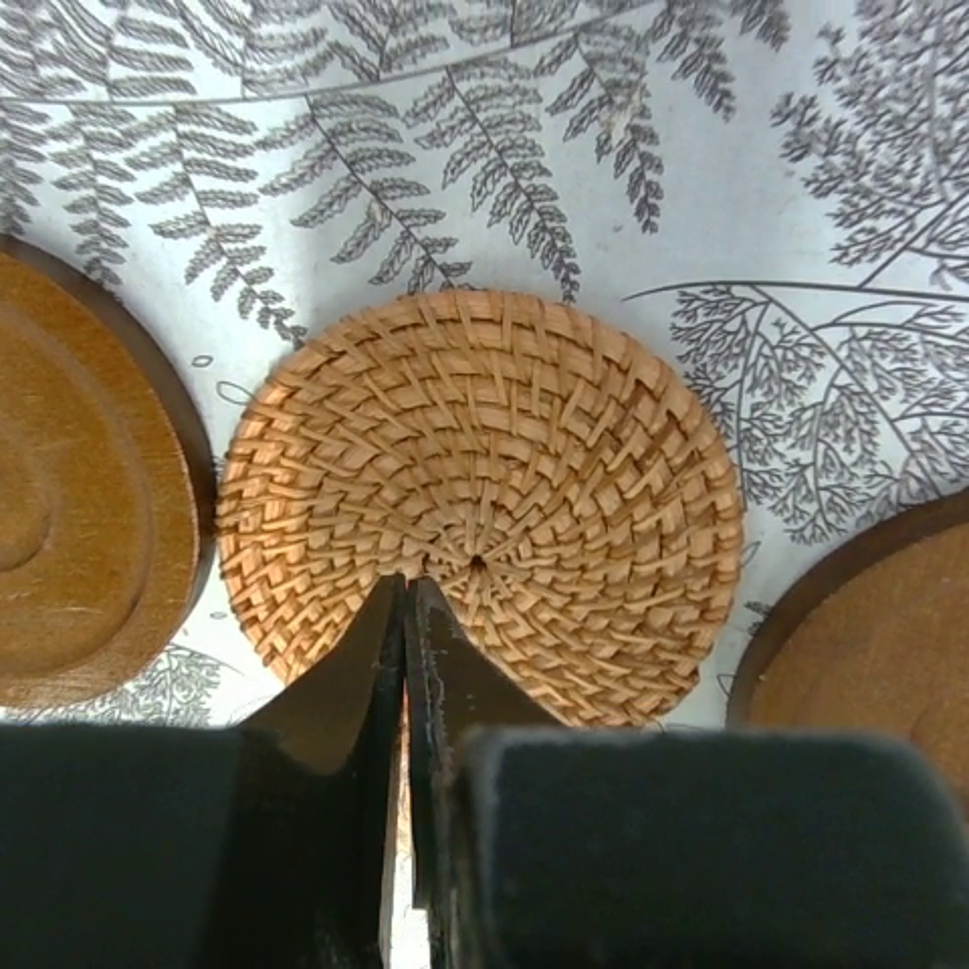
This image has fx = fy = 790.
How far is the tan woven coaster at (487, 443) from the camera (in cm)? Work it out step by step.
True span ~ 10.1 cm
Edges: (228, 460), (739, 538)
Span in the image = sqrt((739 - 228)**2 + (538 - 460)**2) = 517 px
Depth = focal length * true span / span in the image = 790 * 10.1 / 517 = 15.4 cm
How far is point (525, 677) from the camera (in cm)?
16.9
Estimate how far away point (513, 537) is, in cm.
15.7
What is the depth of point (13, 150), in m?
0.148
